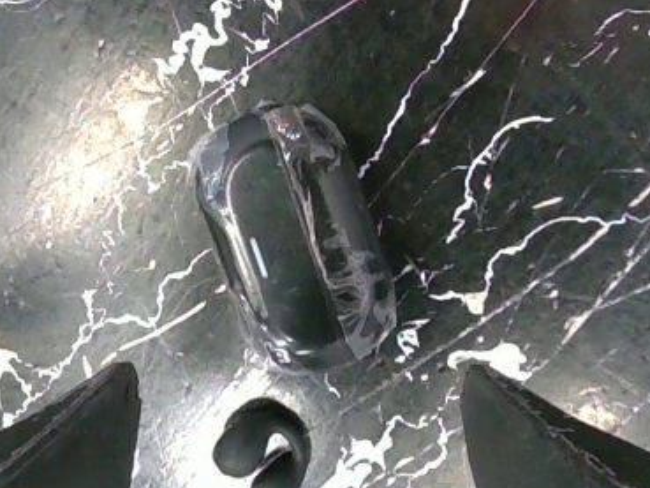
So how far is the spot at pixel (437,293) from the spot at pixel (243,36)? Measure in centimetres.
around 8.4 cm
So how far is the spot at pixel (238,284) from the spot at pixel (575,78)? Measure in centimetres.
around 9.8 cm
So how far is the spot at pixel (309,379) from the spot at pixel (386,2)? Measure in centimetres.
around 10.1 cm
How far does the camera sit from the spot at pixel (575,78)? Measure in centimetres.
around 17.7 cm
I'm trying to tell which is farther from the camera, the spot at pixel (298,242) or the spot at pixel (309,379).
the spot at pixel (309,379)
